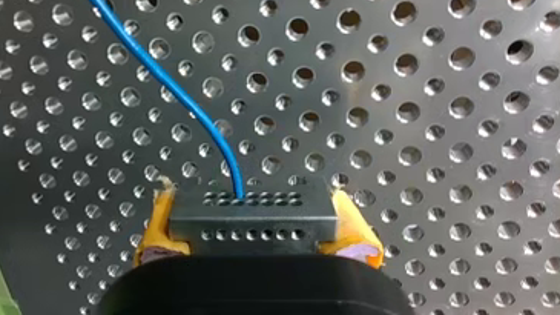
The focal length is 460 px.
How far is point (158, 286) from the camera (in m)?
0.079
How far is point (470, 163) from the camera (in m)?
0.196
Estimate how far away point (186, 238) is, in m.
0.113
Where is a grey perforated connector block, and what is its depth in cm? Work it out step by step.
Pixel: (275, 223)
Endpoints: (170, 220), (334, 215)
Size in pixels = sqrt((334 - 170)**2 + (220 - 215)**2) = 164 px
Physical size ~ 4.0 cm
Depth = focal length * physical size / size in pixels = 460 * 4.0 / 164 = 11.2 cm
